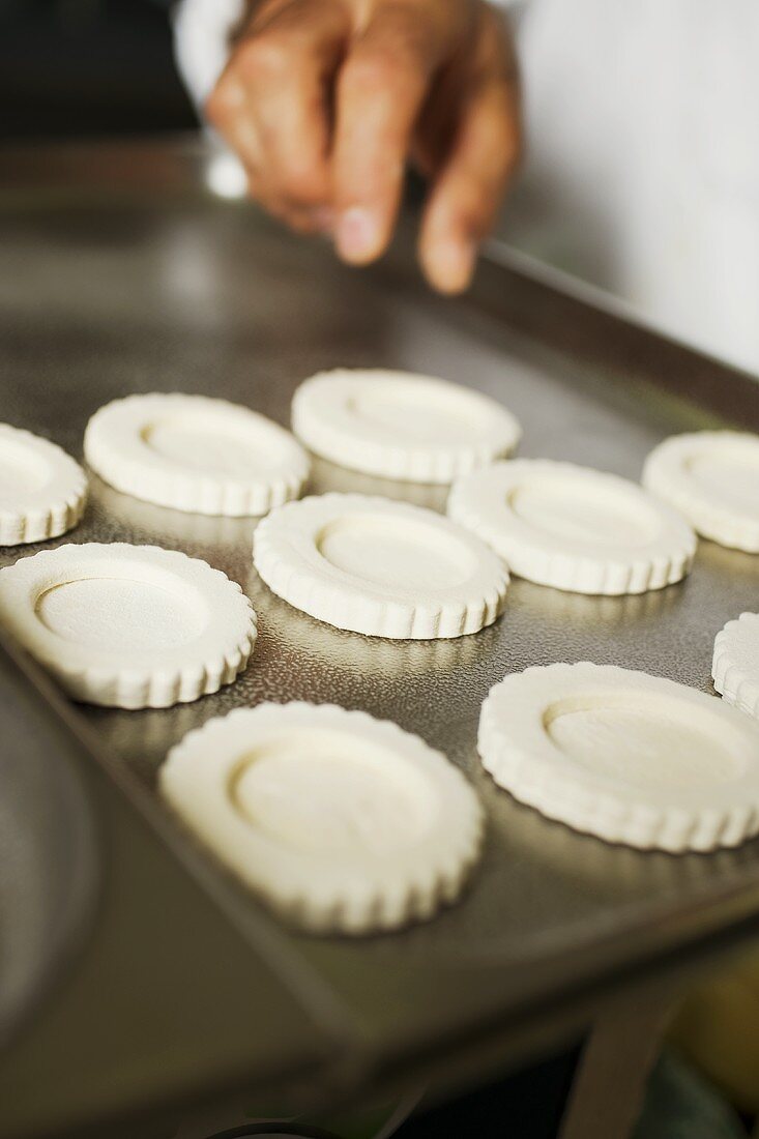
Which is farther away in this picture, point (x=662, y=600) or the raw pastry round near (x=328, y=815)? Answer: point (x=662, y=600)
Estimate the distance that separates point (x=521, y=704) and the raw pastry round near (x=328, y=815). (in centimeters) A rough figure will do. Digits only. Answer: 8
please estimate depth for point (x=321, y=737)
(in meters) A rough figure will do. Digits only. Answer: 0.50
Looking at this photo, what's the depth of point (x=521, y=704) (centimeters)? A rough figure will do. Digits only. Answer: 53
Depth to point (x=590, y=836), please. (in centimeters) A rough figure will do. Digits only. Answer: 50
